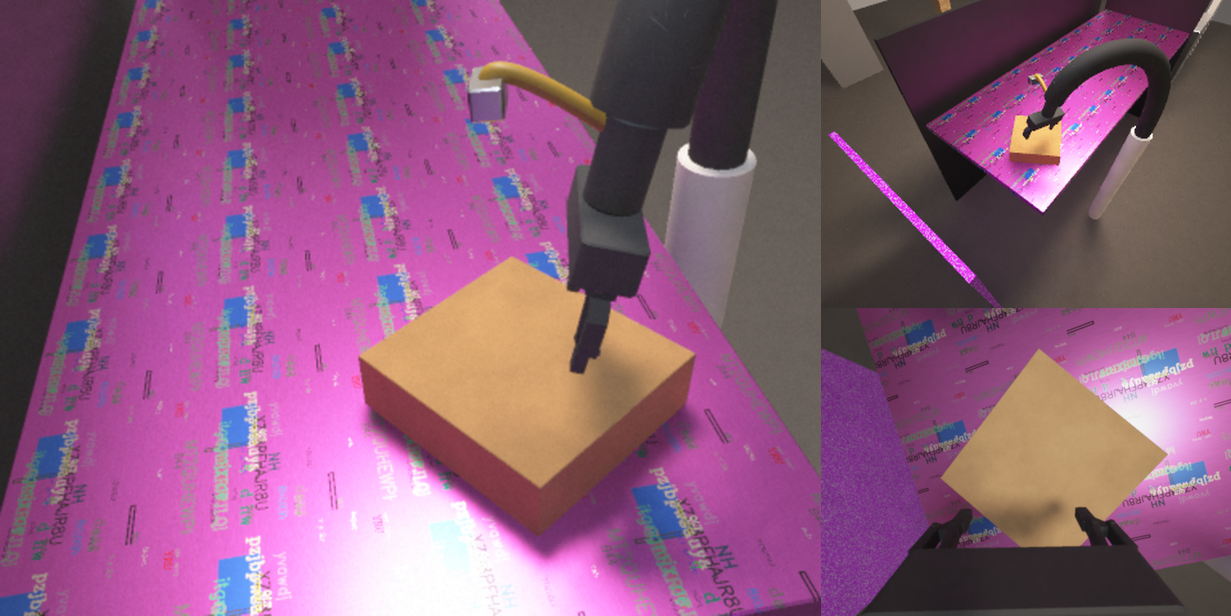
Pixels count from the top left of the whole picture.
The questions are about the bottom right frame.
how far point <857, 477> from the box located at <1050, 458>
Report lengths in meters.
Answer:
Roughly 0.565 m
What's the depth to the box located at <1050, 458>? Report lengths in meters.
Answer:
Roughly 0.222 m
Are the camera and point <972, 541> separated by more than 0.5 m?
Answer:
Nope
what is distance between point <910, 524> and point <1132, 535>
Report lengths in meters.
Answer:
Roughly 0.665 m
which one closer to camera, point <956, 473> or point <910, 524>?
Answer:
Point <956, 473>
